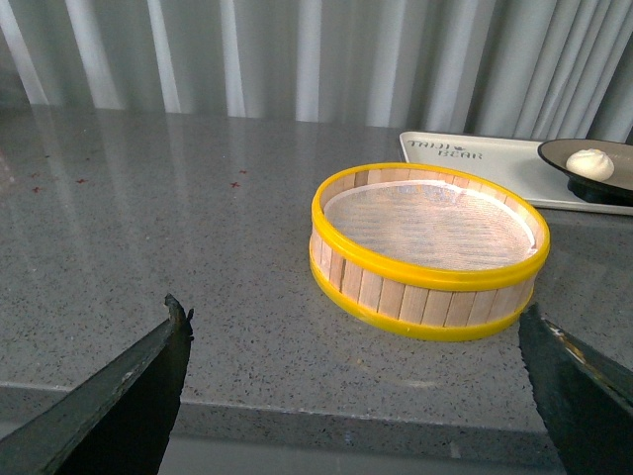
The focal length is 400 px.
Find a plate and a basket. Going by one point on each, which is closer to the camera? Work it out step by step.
Plate: pixel (614, 190), depth ≈ 50.0 cm
Basket: pixel (462, 301), depth ≈ 29.5 cm
Comparison: 29.5 < 50.0
Answer: basket
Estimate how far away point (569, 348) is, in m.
0.08
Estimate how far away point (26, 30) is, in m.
0.75
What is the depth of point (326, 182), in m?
0.41
